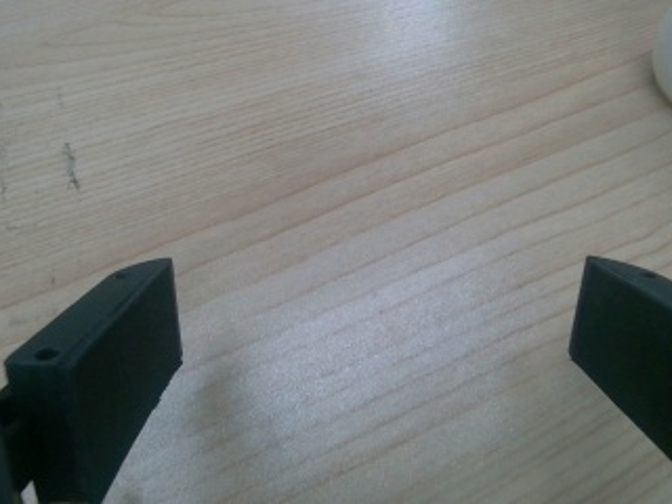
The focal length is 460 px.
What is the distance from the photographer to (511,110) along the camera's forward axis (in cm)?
15.0

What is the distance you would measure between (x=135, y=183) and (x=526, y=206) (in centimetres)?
11.6

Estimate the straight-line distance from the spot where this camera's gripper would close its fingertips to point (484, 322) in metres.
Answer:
0.033

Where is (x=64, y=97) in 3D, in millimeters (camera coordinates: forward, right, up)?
(153, -94, 53)

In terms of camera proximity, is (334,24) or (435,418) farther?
(334,24)

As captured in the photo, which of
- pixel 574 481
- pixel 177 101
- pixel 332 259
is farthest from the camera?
pixel 177 101

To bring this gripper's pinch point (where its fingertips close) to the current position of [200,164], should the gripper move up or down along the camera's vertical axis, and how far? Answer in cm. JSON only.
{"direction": "up", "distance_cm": 3.3}

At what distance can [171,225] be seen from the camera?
13.0 centimetres

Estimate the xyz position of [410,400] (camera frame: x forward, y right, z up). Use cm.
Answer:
(10.9, 1.8, -3.5)

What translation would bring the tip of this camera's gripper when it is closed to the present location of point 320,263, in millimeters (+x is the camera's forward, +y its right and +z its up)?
(12, -12, 3)

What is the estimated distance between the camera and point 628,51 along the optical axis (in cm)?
16.3

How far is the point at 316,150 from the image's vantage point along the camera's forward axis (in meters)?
0.142

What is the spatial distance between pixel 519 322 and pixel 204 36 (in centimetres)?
14.6

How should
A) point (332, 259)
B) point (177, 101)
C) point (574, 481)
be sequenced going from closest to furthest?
1. point (574, 481)
2. point (332, 259)
3. point (177, 101)

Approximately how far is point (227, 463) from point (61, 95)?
0.134 metres

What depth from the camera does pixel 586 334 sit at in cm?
9.4

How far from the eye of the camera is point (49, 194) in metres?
0.134

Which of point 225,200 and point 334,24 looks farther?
point 334,24

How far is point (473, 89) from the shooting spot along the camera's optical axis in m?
0.154

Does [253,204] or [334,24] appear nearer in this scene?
[253,204]

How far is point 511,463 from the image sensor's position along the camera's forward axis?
0.335 feet

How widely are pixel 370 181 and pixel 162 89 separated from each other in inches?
3.15

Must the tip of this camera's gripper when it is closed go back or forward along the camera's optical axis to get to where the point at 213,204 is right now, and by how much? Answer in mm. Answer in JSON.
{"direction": "forward", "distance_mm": 20}

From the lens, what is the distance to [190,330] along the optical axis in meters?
0.116

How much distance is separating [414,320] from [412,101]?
0.076 metres

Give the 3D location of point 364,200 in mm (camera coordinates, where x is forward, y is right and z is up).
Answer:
(134, 8, 15)

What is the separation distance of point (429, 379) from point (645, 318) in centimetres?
4.9
